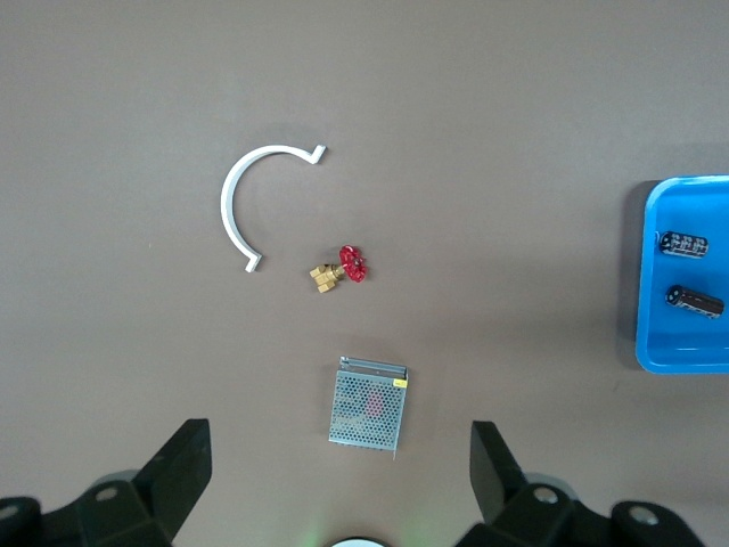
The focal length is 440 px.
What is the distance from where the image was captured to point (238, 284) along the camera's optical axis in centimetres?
63.9

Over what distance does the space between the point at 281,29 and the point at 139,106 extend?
22.3 cm

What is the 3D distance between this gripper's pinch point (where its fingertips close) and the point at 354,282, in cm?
47.2

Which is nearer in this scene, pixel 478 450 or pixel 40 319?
pixel 478 450

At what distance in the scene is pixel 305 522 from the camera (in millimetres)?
700

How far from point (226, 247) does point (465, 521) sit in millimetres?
555

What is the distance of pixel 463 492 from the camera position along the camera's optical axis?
2.218 feet

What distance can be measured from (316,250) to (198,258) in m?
0.172

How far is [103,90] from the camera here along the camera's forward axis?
601 millimetres

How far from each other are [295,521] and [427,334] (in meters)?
0.373

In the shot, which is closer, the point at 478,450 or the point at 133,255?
the point at 478,450

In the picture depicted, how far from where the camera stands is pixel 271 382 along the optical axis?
0.663 meters

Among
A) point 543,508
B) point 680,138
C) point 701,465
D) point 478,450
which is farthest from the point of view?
point 701,465

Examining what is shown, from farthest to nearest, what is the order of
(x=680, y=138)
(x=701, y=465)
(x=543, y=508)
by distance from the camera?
1. (x=701, y=465)
2. (x=680, y=138)
3. (x=543, y=508)

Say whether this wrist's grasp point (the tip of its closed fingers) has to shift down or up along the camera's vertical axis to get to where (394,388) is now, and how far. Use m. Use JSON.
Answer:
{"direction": "down", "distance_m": 0.090}

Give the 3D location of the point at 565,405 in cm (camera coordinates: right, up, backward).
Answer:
(28.9, -18.6, -64.4)

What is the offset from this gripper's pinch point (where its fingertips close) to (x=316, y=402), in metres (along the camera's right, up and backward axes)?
(-0.068, -0.125, -0.500)

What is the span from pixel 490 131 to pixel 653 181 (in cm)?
22.8

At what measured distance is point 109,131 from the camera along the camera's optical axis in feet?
2.003

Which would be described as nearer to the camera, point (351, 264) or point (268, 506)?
point (351, 264)

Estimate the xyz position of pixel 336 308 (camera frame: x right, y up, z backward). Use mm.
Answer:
(-45, -43, -638)

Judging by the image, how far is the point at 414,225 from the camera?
0.611 metres

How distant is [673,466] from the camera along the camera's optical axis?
0.651m

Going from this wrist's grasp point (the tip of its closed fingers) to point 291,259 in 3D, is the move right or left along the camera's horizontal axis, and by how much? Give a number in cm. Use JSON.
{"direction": "left", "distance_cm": 9.9}

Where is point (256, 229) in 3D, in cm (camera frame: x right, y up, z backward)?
(-15.7, 6.9, -62.4)

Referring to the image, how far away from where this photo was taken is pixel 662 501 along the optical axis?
66.1 centimetres
